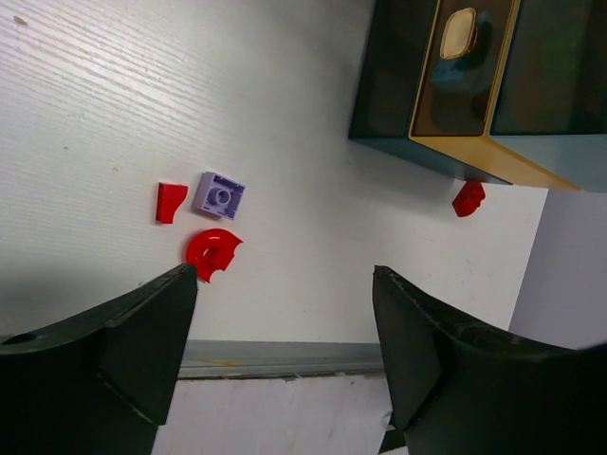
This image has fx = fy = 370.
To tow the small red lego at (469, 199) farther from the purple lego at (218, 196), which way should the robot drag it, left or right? Right.
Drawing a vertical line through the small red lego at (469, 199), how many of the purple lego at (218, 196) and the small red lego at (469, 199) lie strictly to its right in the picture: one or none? None.
